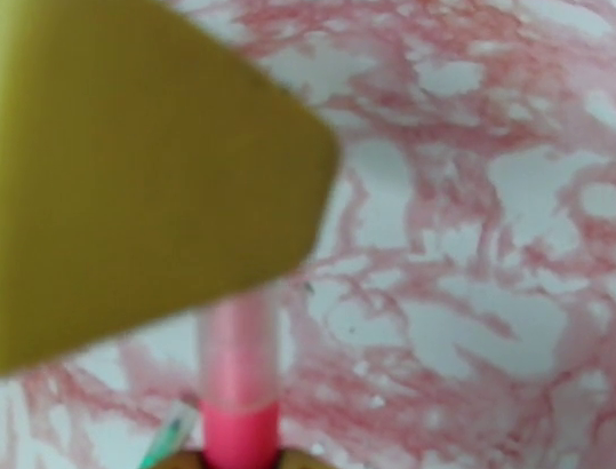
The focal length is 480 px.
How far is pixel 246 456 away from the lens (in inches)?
2.97

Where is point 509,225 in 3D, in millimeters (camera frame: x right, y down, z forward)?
(111, -5, 243)

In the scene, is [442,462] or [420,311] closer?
[442,462]

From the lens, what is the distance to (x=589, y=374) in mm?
192

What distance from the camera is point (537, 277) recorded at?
0.225m

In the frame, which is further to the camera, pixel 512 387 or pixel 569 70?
pixel 569 70

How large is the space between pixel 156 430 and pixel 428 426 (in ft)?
0.483

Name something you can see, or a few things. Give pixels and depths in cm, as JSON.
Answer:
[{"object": "cap", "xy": [238, 356], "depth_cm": 7.5}, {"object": "red pen", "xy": [238, 445], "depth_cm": 7.5}]

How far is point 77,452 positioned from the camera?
24.5 cm

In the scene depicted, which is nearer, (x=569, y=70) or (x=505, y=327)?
(x=505, y=327)

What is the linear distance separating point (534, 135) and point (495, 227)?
7.1 centimetres

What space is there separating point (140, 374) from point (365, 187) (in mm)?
174

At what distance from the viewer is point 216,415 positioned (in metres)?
0.075

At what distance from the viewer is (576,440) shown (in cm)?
17.9

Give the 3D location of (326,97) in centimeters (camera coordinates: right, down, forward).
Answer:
(1.4, -9.6, 32.7)

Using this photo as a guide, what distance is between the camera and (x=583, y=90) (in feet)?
0.881

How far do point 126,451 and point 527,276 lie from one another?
240 millimetres

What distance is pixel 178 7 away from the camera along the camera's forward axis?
46.6 cm
